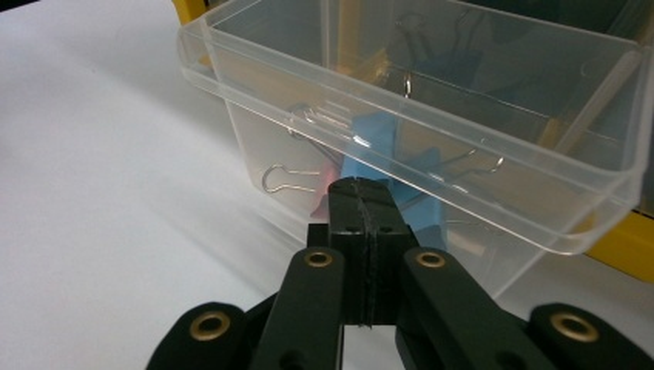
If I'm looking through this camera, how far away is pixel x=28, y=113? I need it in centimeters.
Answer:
About 23.9 centimeters.
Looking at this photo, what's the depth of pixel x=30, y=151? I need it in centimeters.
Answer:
About 21.3 centimeters.
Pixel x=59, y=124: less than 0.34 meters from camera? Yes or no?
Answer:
Yes.
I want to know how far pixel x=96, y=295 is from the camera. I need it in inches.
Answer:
About 6.0 inches.
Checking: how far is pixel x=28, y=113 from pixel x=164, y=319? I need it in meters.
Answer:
About 0.205 meters.
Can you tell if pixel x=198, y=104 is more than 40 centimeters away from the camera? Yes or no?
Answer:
No.
